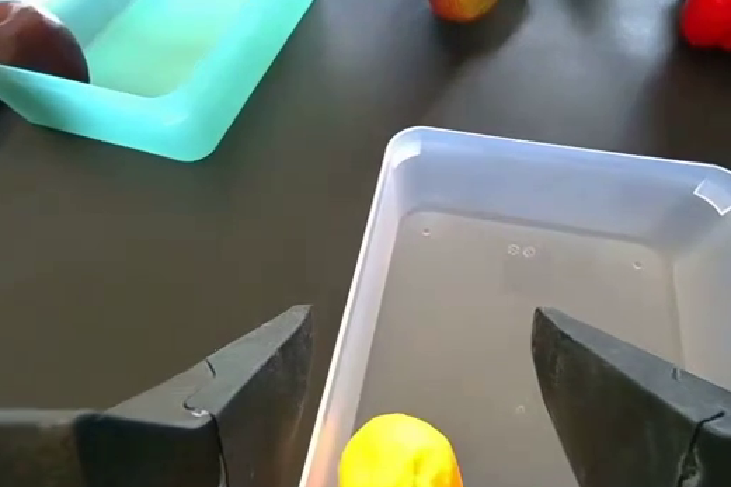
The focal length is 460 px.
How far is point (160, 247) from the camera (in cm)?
29.4
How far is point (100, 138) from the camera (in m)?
0.337
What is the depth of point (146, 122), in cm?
29.9
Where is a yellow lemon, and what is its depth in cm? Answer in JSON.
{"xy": [401, 456], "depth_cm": 18.4}
